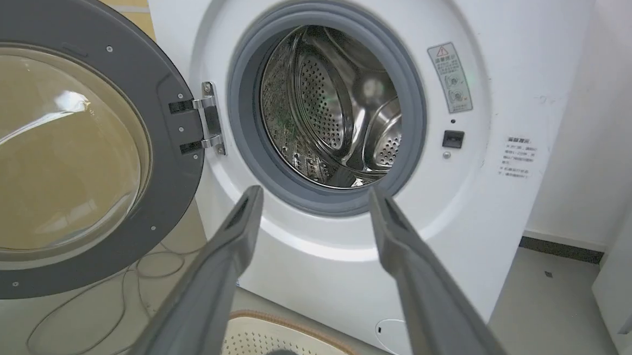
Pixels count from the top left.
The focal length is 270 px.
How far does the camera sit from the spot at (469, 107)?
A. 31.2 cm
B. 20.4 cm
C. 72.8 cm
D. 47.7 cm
A
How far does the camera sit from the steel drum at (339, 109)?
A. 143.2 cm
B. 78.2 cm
B
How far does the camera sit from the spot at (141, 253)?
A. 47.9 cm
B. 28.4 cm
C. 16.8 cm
A
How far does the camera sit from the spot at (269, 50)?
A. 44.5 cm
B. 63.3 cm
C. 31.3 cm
A
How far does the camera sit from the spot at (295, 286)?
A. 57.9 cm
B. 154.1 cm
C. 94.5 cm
A
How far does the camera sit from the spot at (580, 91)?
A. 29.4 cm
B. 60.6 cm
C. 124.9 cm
B
